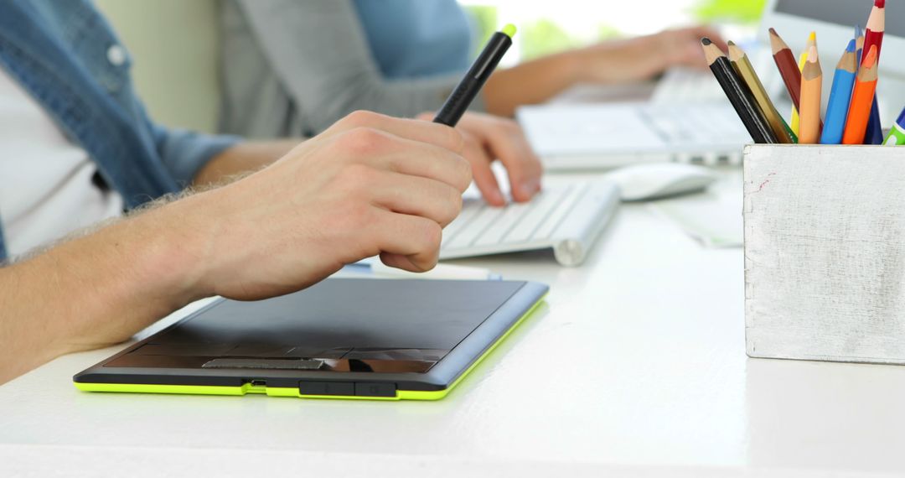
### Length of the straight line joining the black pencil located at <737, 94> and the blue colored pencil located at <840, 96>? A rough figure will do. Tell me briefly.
About 2 in, straight-line.

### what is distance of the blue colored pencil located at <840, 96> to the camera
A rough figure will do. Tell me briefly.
Roughly 28 in from the viewpoint.

